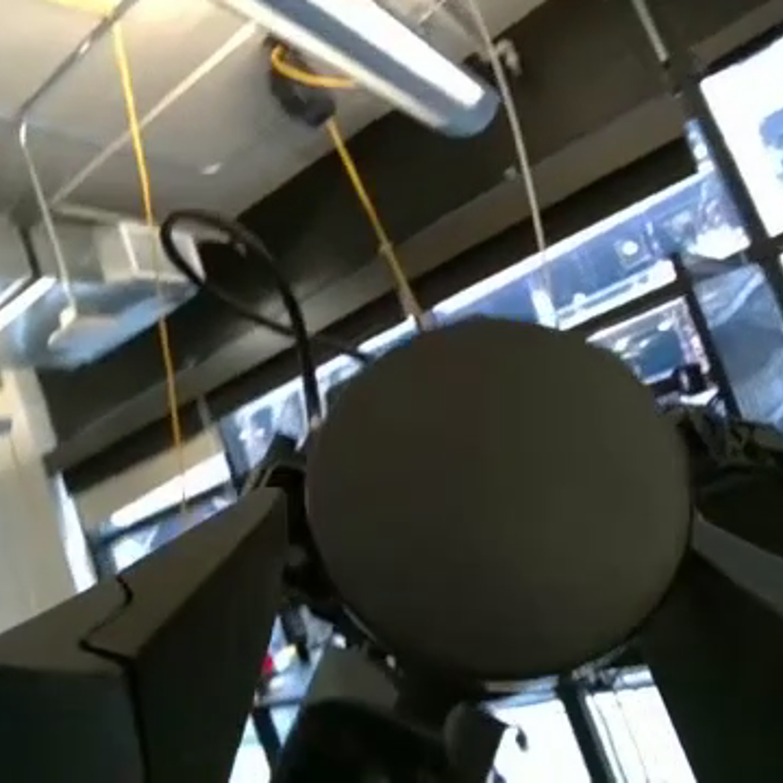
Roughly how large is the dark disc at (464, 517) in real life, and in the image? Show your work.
True size ≈ 4.5 cm
Edge pixels: (334, 583), (661, 420)
Size in the image = √((661 − 334)² + (583 − 420)²) = 365 px
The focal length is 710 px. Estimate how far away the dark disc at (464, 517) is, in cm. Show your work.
Depth = focal length × true size / size in the image = 710 × 4.5 / 365 = 8.8 cm
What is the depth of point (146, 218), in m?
3.651
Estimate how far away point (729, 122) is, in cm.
295.5
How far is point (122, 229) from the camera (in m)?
3.499
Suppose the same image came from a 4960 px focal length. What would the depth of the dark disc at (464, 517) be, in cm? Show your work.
Depth = focal length × true size / size in the image = 4960 × 4.5 / 365 = 61.2 cm
